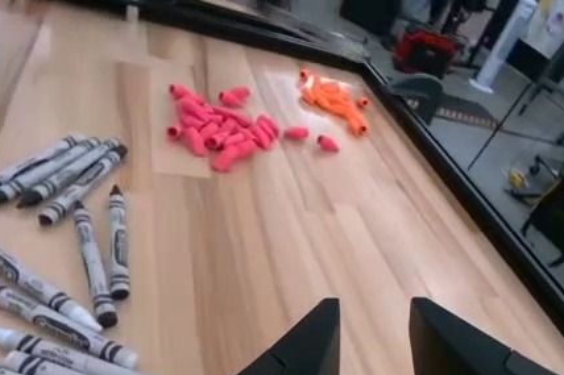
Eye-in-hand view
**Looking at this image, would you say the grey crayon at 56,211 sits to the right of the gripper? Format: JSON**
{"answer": false}

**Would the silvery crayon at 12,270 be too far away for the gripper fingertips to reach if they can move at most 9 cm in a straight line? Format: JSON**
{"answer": true}

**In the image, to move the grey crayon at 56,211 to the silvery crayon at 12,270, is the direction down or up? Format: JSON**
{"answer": "down"}

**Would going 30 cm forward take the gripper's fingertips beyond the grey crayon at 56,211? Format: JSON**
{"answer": true}

